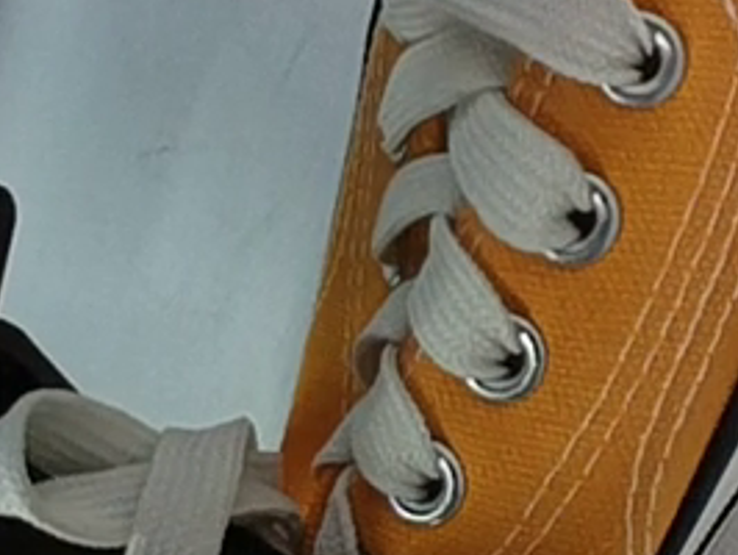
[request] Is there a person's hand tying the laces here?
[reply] No, there is no hand in view.
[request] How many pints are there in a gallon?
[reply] Eight pints
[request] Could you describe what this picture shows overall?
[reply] It is a close-up of an orange canvas shoe with flat, pale grey laces threaded through metal-rimmed holes. A looped lace lies at the lower left beside dark shapes, and a smooth, pale bluish surface fills the upper left.
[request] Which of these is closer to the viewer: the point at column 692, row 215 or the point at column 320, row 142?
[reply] The point at column 692, row 215.
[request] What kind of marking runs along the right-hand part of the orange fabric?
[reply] Rows of light-coloured stitching run diagonally along it.
